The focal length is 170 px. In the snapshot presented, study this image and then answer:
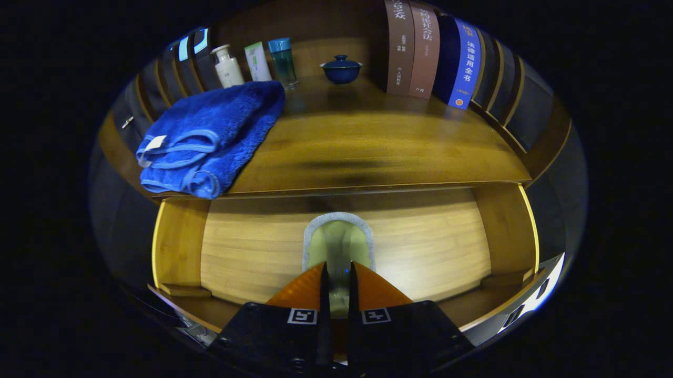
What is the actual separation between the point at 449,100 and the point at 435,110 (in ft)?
0.162

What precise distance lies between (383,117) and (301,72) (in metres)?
0.272

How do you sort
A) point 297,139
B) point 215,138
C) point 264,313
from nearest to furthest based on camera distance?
point 264,313
point 215,138
point 297,139

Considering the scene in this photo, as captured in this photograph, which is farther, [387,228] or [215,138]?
[387,228]

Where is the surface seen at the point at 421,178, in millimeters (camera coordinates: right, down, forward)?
(66, -16, 131)

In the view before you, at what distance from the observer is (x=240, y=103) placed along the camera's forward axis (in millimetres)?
122

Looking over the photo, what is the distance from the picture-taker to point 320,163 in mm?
147

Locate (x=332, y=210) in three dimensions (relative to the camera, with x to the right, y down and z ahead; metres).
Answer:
(-0.012, 0.023, 0.236)

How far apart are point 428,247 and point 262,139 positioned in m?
0.255

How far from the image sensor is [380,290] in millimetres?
88

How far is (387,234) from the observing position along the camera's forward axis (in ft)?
0.712

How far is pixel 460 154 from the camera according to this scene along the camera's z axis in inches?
5.69

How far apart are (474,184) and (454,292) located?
0.561 ft

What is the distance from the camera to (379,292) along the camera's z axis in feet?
0.282

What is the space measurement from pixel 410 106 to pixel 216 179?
24.7 cm

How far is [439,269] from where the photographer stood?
0.184 metres

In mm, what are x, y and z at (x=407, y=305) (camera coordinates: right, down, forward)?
(32, 60, 62)

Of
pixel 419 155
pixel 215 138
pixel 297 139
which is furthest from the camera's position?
pixel 297 139

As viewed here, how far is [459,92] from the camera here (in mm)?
165

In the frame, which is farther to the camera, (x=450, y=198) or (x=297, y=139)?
(x=450, y=198)

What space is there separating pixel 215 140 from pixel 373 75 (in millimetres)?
332

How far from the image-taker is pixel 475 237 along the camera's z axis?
0.197 m
